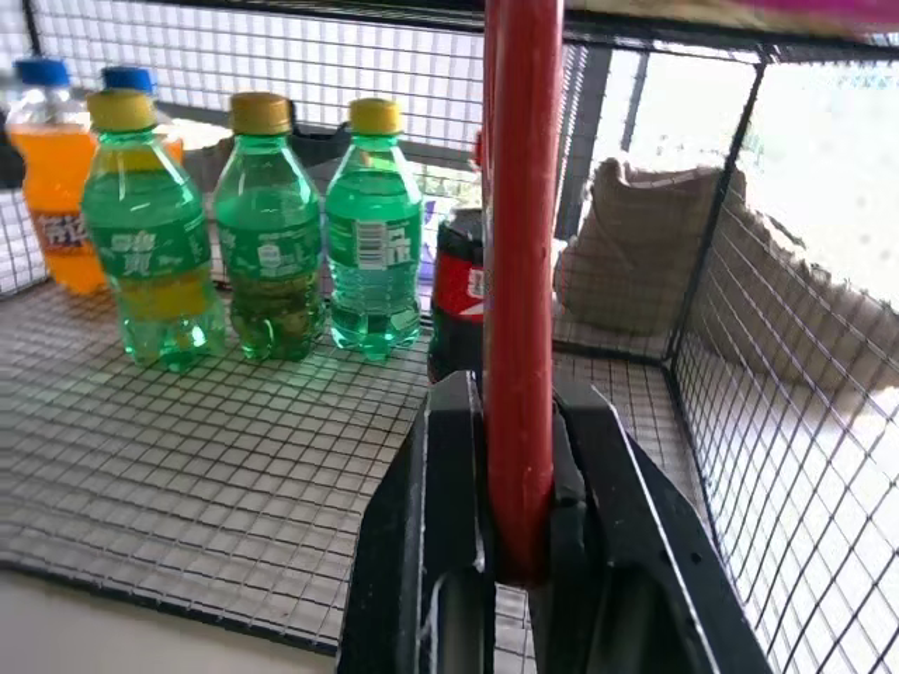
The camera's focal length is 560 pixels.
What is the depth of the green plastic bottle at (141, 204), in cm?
30.1
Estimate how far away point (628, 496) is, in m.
0.065
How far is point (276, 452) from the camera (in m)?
0.287
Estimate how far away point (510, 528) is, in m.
0.062
